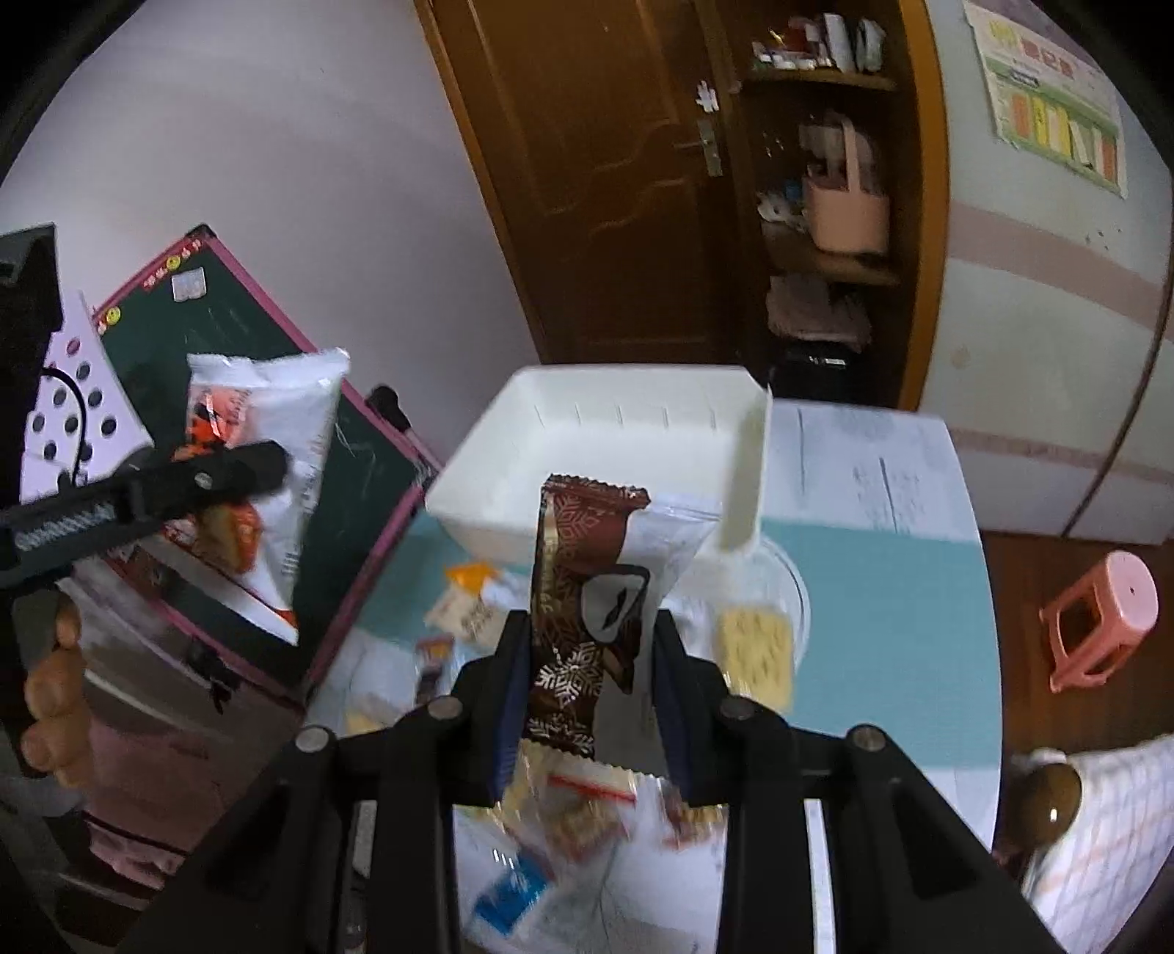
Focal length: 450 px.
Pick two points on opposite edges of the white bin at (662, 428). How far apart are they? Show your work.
Physical size ≈ 33.5 cm
Edge pixels: (447, 465), (764, 465)
Apparent size = 764 − 447 = 317 px
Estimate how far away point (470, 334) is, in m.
1.37
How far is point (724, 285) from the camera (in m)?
1.33
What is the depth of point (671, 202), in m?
1.16
